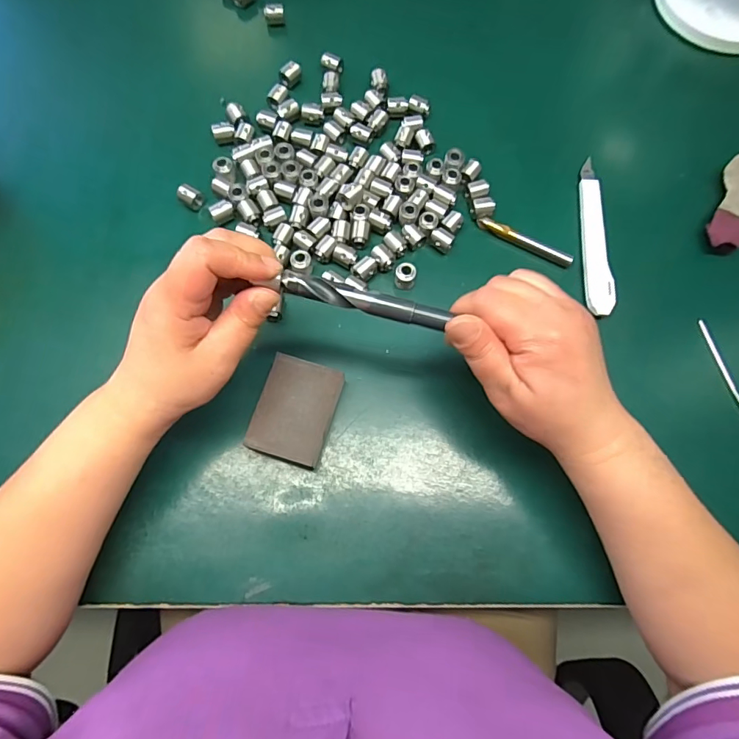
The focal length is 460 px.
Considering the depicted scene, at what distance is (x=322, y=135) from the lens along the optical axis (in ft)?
1.291

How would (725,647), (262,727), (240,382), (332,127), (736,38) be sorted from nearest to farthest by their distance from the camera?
1. (262,727)
2. (725,647)
3. (240,382)
4. (332,127)
5. (736,38)

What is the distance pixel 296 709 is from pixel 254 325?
0.637ft

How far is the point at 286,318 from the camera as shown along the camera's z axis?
0.358 meters

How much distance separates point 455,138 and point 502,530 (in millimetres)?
339

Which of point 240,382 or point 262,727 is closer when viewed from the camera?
point 262,727

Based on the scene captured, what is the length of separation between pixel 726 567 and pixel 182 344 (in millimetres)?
322

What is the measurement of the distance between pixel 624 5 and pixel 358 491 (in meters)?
0.568

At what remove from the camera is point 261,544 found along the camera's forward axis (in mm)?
310

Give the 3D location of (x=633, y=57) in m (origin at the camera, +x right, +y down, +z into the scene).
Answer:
(0.278, -0.328, 0.484)

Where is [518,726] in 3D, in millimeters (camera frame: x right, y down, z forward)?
(72, 172, 222)

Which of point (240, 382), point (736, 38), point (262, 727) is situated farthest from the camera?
point (736, 38)

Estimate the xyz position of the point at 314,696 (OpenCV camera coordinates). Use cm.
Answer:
(-2.7, 16.1, 22.6)

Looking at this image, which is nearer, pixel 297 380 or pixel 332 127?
pixel 297 380

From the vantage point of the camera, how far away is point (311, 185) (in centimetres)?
38.0

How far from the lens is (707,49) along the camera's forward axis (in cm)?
45.6

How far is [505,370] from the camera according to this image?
248 millimetres

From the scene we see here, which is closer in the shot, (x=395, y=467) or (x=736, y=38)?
(x=395, y=467)

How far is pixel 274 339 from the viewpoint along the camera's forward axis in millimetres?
352

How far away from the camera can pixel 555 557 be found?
1.019 ft

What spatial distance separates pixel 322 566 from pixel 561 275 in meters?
0.292

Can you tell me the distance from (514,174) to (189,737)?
0.446m

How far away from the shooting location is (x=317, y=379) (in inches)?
12.55
